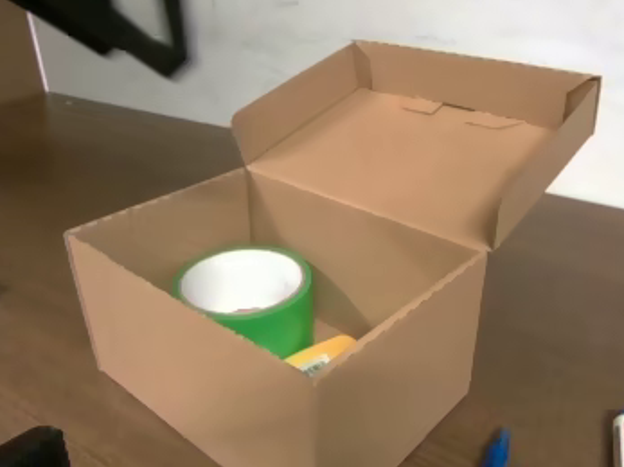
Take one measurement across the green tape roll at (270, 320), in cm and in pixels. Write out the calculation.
Actual size ≈ 8.6 cm
Opposite edges: (203, 257), (312, 320)
Size in the image = √((312 − 203)² + (320 − 257)²) = 126 px
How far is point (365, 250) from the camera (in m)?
0.372
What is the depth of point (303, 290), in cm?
36.5
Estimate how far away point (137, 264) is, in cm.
36.8
